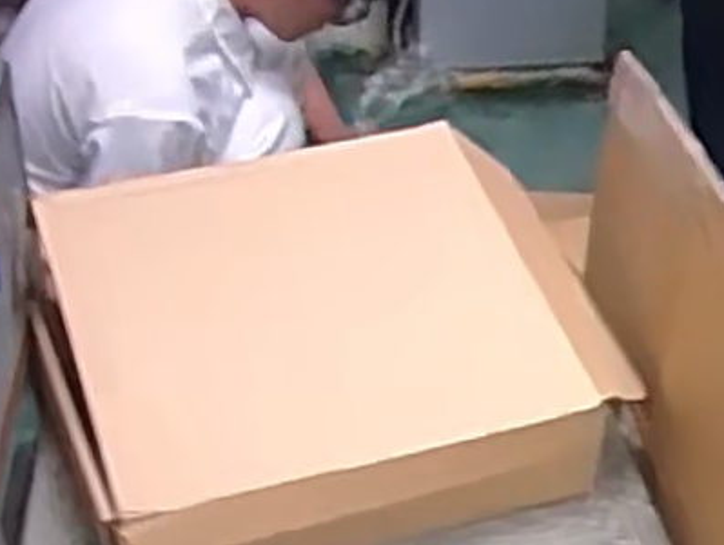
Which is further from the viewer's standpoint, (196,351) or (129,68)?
(129,68)

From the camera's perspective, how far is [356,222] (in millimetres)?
908

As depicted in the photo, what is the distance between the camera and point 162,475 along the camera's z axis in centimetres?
101.7

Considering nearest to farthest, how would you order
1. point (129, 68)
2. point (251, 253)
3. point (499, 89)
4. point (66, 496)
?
1. point (66, 496)
2. point (251, 253)
3. point (129, 68)
4. point (499, 89)

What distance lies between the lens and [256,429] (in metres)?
1.011

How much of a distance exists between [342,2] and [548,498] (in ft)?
2.413

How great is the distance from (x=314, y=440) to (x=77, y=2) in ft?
2.143

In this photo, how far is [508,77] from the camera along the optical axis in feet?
7.658

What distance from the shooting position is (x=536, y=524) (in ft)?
2.711

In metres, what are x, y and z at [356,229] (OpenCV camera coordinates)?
(-0.004, -0.029, 0.912)

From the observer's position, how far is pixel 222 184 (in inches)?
35.16

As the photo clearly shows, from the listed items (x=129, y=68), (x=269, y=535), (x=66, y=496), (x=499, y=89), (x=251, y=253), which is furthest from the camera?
(x=499, y=89)

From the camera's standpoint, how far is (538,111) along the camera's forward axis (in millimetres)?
2367

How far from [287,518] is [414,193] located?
0.821 ft

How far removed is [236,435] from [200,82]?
52.3cm

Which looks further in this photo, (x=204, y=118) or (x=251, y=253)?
(x=204, y=118)

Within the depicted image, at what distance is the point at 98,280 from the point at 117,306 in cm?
2.5

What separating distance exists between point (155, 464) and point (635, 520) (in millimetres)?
379

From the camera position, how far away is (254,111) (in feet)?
4.859

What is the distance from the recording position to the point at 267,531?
0.750 metres

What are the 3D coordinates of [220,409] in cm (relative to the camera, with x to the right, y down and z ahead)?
(-10.9, 10.5, 99.9)

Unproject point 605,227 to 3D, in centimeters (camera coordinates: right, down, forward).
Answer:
(18.4, -3.3, 102.4)

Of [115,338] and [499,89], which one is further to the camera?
[499,89]
